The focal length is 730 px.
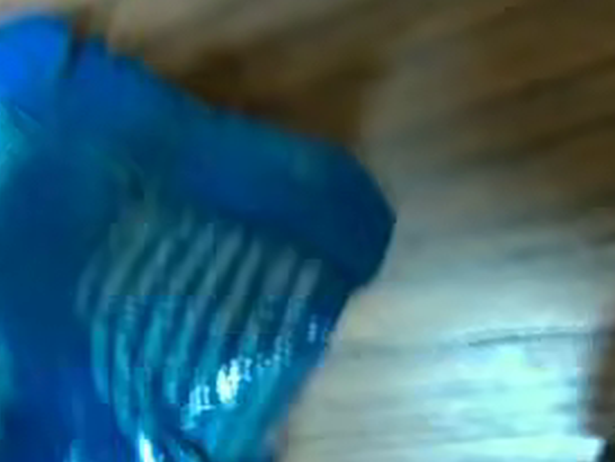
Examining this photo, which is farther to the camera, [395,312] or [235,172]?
[395,312]

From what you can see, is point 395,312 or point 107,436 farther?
point 395,312

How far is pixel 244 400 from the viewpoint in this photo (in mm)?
79

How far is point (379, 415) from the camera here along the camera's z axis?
0.116m

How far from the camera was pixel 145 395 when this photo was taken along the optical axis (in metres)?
0.082

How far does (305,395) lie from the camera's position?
11.8 cm

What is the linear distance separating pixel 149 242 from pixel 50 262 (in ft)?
0.046

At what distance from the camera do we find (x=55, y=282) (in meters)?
0.085

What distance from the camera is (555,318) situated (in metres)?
0.100

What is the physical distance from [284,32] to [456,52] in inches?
0.85

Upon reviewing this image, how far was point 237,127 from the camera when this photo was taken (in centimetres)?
8.2

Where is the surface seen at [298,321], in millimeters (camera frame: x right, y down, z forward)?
(-1, 9, 74)

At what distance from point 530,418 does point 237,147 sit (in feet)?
0.199

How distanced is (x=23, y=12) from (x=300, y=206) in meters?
0.055

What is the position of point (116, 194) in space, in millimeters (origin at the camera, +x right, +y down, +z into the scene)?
(-22, -4, 82)

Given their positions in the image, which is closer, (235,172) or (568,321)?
(235,172)

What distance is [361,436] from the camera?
0.118m

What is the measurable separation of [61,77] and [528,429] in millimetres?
82

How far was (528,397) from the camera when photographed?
0.107m

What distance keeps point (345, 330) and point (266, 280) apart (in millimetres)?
38

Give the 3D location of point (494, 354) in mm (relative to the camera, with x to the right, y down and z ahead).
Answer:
(26, 17, 105)
